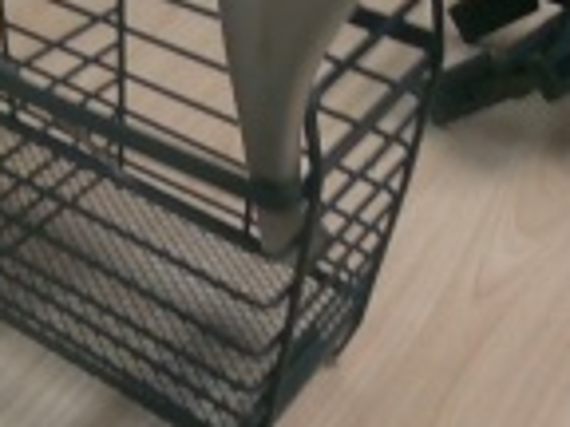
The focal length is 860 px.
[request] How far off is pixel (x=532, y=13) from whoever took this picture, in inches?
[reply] Approximately 19.9 in.
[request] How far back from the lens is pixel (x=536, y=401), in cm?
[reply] It's 31.0 cm away.
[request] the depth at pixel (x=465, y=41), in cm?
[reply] Maybe 49.0 cm.
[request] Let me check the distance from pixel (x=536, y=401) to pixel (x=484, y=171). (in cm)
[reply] It's about 12.4 cm.
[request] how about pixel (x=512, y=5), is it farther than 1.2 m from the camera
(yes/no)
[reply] no
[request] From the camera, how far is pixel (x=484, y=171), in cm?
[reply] The depth is 40.2 cm.
